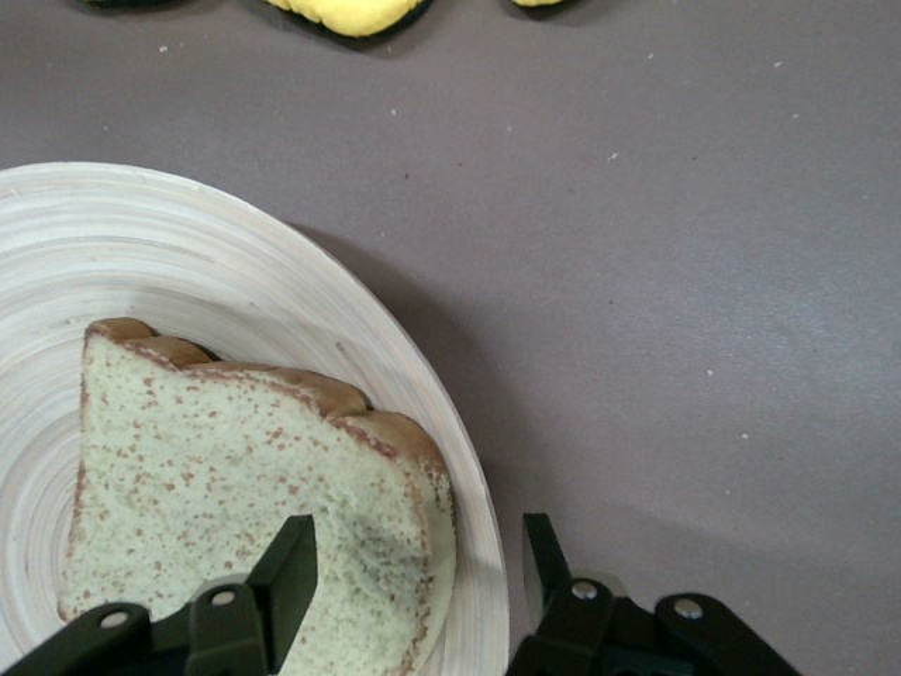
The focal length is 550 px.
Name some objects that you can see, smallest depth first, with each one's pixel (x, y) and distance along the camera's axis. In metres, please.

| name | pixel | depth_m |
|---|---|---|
| bread slice | [192, 462] | 0.173 |
| white round plate | [80, 244] | 0.175 |

